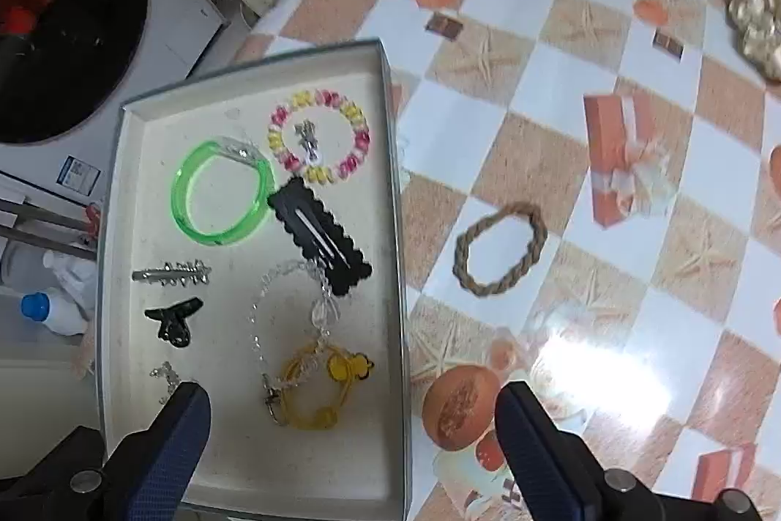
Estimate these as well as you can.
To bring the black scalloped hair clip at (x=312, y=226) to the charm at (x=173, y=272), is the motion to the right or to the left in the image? left
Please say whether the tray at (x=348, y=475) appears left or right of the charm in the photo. right
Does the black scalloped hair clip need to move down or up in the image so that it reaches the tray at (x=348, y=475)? down
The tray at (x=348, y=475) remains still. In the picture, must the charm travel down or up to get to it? down
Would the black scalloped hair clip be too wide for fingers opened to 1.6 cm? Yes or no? yes
